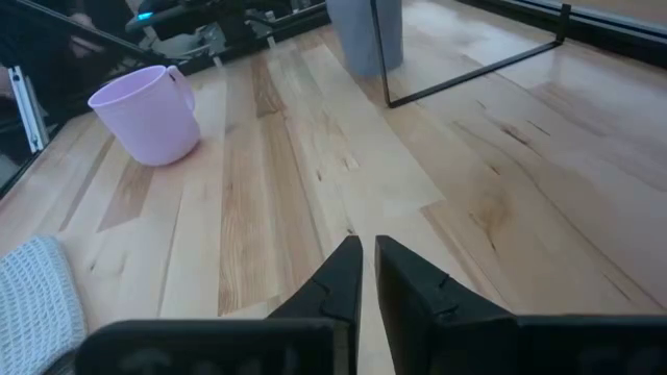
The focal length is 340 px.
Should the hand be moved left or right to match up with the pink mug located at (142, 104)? Left for the pink mug located at (142, 104).
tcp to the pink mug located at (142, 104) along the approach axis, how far Close to 25.5 cm.
